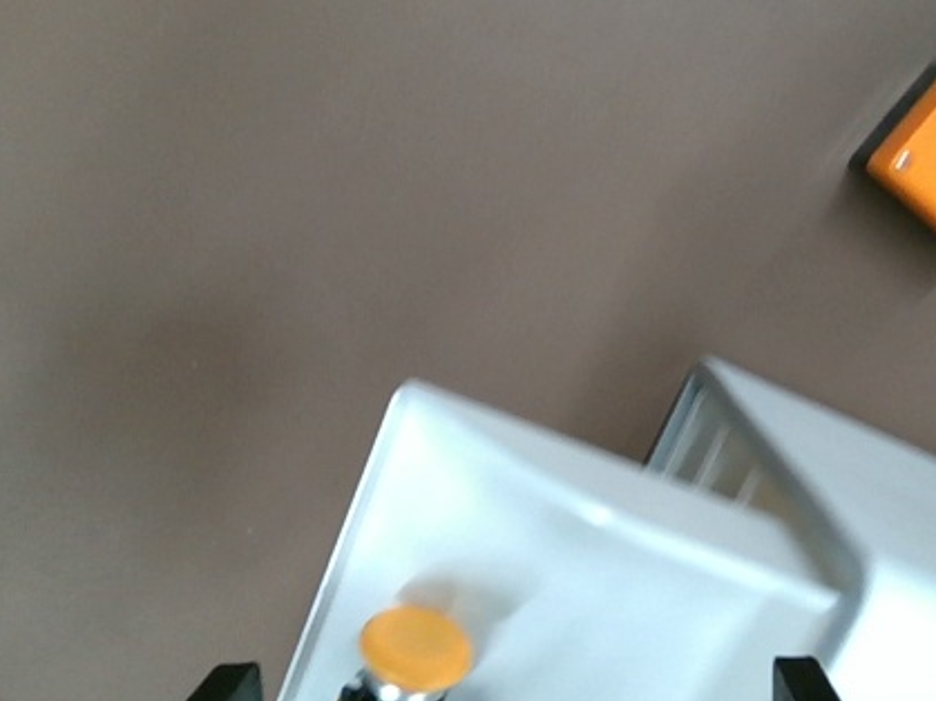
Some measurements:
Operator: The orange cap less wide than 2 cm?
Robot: no
